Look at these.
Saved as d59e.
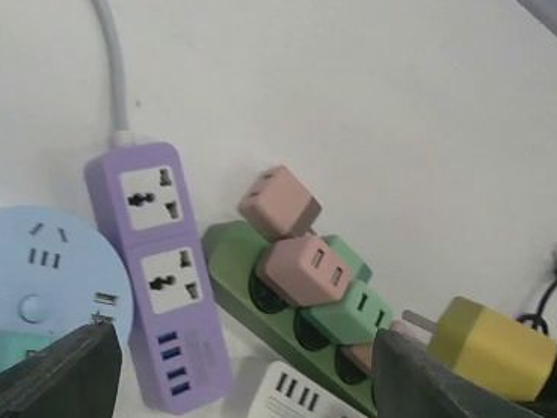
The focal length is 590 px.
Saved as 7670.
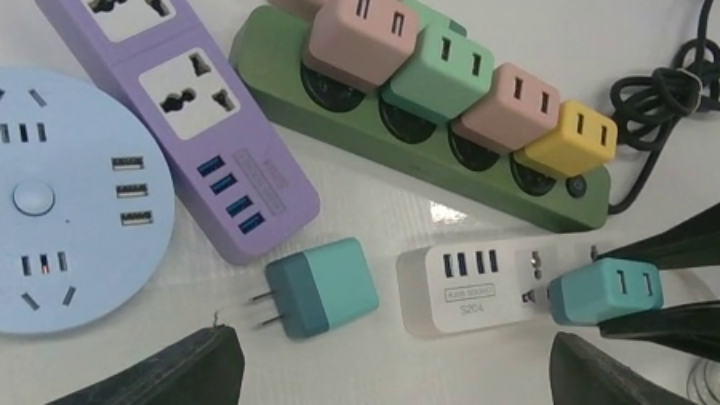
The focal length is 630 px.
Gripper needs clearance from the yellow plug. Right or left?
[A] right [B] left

B

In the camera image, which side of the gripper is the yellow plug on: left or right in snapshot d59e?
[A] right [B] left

A

